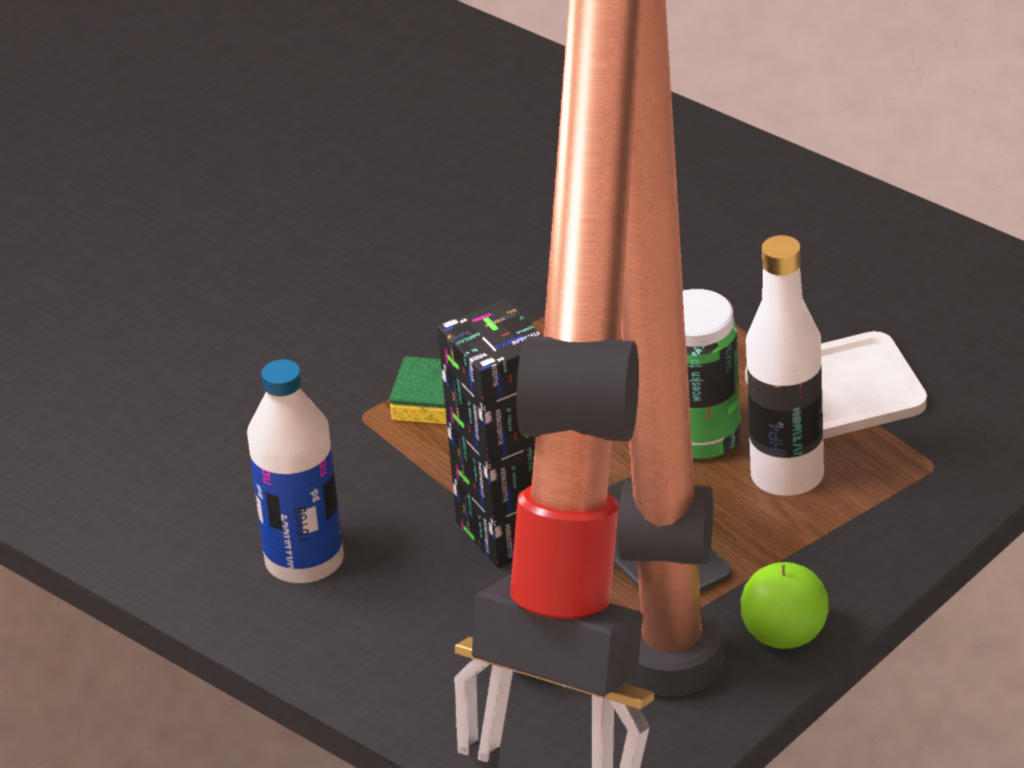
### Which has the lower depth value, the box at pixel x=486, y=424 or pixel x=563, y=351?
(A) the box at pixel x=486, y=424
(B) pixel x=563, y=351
(B)

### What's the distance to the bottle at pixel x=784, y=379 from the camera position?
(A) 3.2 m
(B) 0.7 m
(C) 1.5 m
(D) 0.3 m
(A)

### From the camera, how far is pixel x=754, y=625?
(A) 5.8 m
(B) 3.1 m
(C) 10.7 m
(B)

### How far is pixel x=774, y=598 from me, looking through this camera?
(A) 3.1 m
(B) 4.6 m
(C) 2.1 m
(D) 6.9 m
(A)

